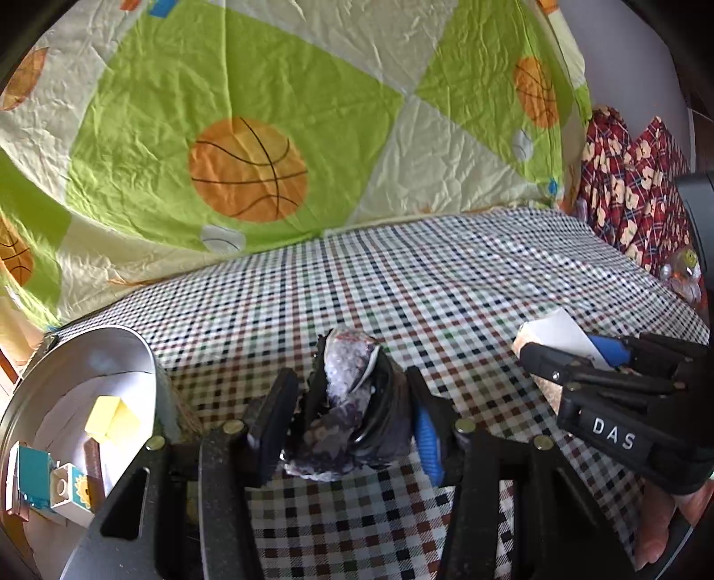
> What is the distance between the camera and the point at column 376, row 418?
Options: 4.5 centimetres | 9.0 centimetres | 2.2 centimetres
9.0 centimetres
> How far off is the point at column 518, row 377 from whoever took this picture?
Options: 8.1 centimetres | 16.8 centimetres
16.8 centimetres
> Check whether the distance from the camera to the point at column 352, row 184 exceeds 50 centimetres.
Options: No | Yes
No
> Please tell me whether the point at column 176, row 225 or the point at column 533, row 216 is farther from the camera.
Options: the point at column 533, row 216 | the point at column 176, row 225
the point at column 533, row 216
